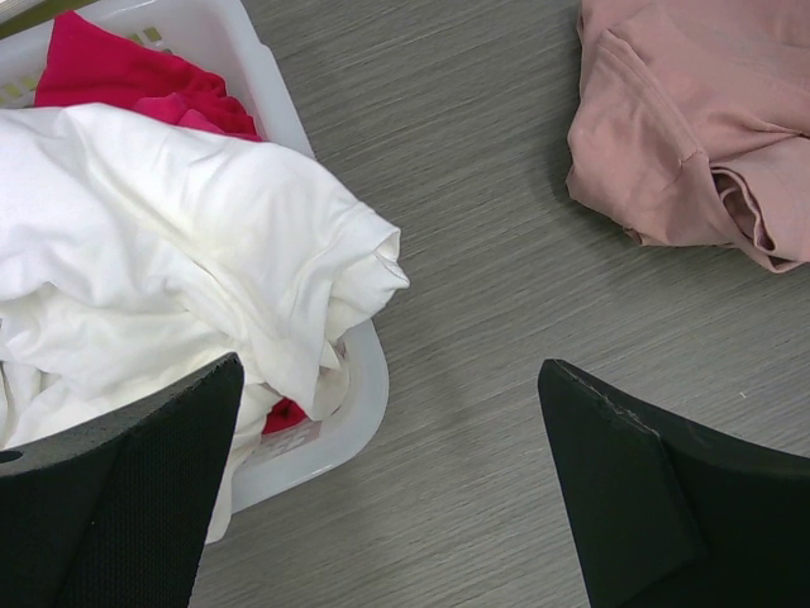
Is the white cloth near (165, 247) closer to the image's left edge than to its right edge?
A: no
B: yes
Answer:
B: yes
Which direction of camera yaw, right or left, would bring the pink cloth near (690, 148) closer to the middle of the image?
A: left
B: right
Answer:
B: right
